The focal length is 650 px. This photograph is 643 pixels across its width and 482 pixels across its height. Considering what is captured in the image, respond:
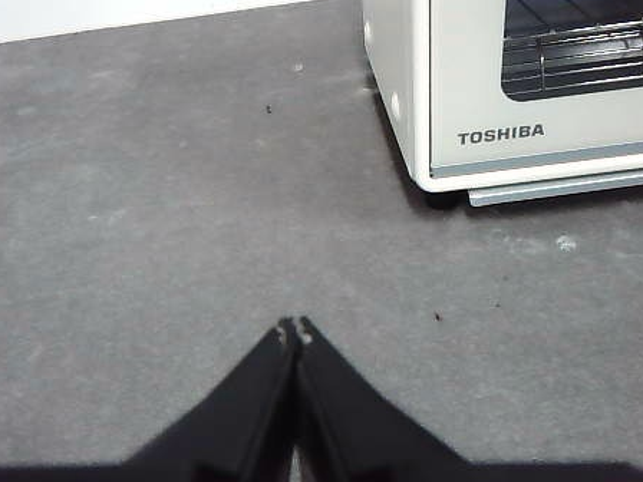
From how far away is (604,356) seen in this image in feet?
0.890

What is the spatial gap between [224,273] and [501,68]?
169 millimetres

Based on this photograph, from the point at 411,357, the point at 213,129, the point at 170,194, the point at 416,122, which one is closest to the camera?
the point at 411,357

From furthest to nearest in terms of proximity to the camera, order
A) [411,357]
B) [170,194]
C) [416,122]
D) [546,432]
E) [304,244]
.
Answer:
[170,194] → [304,244] → [416,122] → [411,357] → [546,432]

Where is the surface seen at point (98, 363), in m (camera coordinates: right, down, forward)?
(-0.101, 0.056, 0.296)

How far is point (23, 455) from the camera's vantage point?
26.0 centimetres

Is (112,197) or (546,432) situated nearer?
(546,432)

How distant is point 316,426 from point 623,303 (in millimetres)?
240

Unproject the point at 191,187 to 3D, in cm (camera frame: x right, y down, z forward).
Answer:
(-8.3, -3.4, 41.3)

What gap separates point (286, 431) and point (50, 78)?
0.588 metres

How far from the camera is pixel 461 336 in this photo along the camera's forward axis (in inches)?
11.32

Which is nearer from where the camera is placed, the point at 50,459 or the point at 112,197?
the point at 50,459

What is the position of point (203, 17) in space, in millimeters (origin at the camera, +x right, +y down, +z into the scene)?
(-131, -247, 705)

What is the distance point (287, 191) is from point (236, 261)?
0.070m

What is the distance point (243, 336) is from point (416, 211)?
0.126 m

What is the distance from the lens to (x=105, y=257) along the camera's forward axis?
36.1 centimetres

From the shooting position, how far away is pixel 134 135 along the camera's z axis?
48.3cm

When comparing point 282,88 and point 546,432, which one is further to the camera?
point 282,88

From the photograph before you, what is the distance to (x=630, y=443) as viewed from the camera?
0.785 ft

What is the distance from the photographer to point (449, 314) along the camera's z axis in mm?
299

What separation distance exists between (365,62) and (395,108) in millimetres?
205

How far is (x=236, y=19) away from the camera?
0.688 m

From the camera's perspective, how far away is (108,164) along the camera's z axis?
0.450 meters
